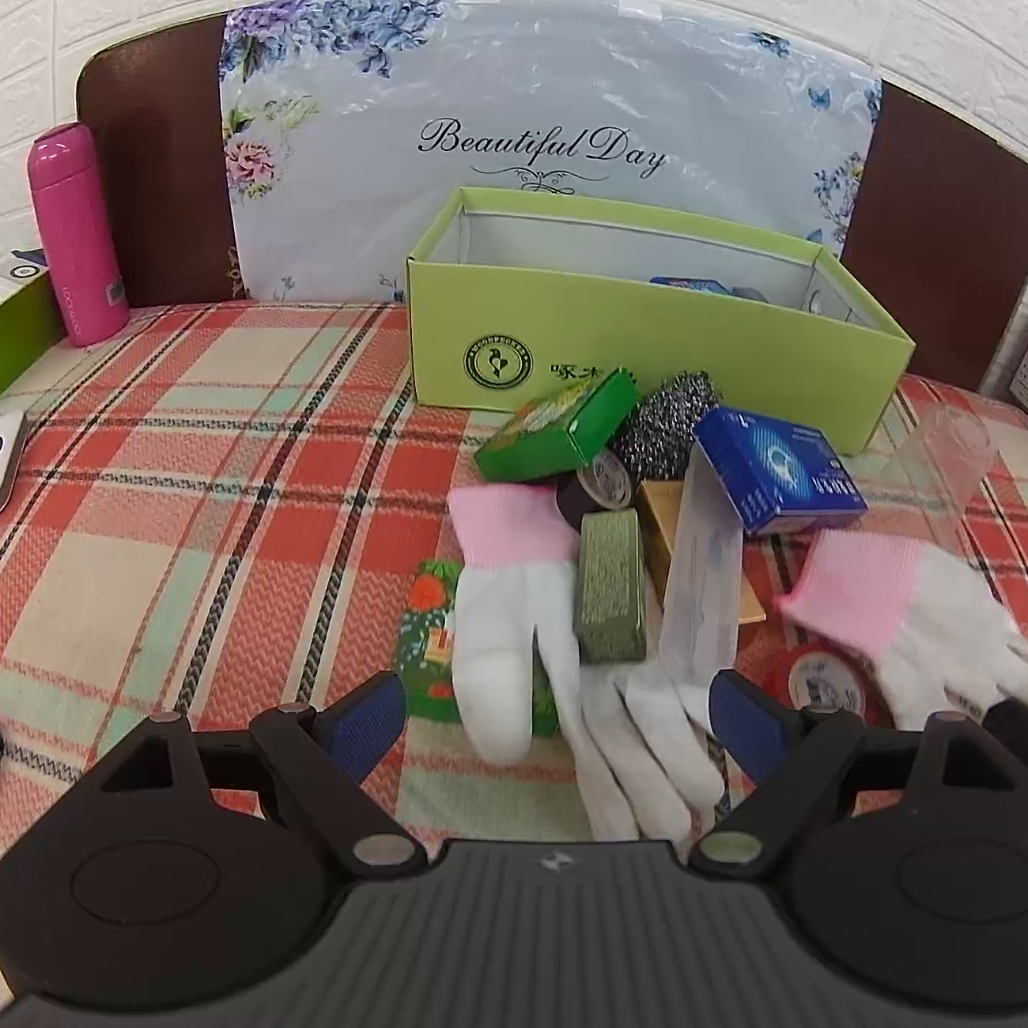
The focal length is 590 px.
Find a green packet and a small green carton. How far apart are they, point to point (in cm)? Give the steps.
Green packet: pixel (425, 636), depth: about 20.2 cm
Small green carton: pixel (557, 433), depth: about 24.0 cm
Offset across the image: about 9.0 cm
Depth offset = 24.0 - 20.2 = 3.8 cm
Total distance = sqrt(offset across the image^2 + depth offset^2) = sqrt(9.0^2 + 3.8^2) = 9.8 cm
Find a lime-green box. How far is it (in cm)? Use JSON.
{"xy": [531, 290], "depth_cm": 26.4}
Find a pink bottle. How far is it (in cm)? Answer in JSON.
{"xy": [91, 280], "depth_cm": 33.3}
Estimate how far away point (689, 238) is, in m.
0.379
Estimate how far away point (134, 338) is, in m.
0.357
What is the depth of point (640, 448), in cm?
27.5
